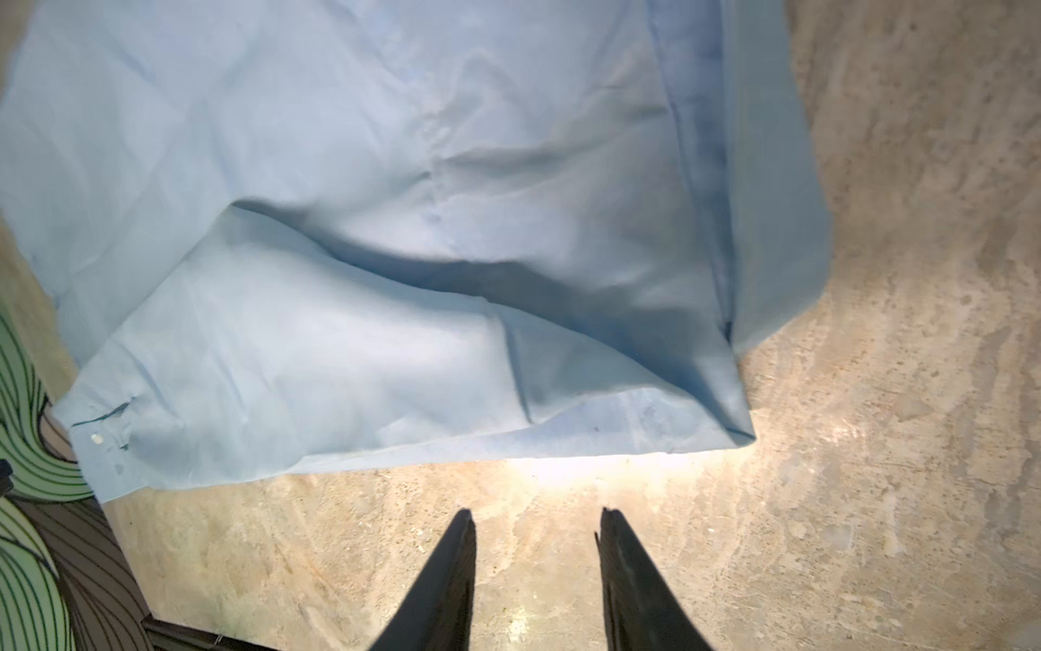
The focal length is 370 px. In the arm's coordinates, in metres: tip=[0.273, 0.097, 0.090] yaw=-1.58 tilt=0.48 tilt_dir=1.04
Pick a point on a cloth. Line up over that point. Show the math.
Cloth: at (388, 231)
Spot straight below the gripper: (594, 414)
Error right in the picture ≈ -0.117 m
Error up in the picture ≈ 0.069 m
Picture right, in the arm's axes = (cos(yaw), sin(yaw)) = (cos(-1.58), sin(-1.58)) = (-0.009, -1.000)
Picture up, in the arm's axes = (-sin(yaw), cos(yaw)) = (1.000, -0.009)
Move = error right × picture right + error up × picture up = -0.117 × (-0.009, -1.000) + 0.069 × (1.000, -0.009) = (0.070, 0.116) m
New position = tip + move = (0.273, 0.097) + (0.070, 0.116) = (0.343, 0.213) m
Distance to move = √(0.070² + 0.116²) = 0.135 m
Already lined up (within 0.02 m)? 0.135 ≥ 0.02, so no
